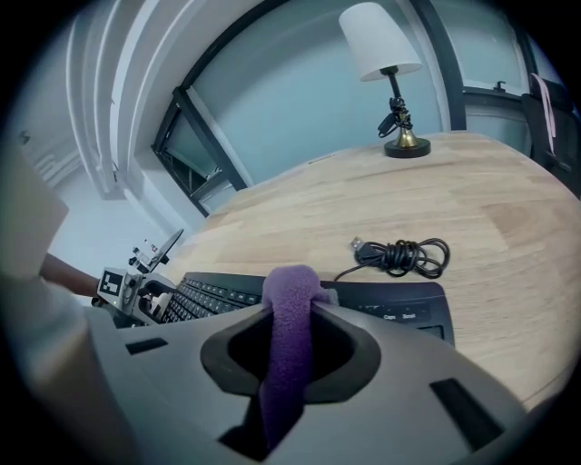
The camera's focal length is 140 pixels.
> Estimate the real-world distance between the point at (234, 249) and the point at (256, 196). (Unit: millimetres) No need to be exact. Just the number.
307
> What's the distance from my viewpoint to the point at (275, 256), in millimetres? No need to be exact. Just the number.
218
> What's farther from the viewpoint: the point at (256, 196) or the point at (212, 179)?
point at (212, 179)
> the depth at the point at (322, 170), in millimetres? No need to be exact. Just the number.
425
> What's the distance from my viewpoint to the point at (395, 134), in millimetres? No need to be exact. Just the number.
578
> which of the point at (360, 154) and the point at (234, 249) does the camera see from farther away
point at (360, 154)
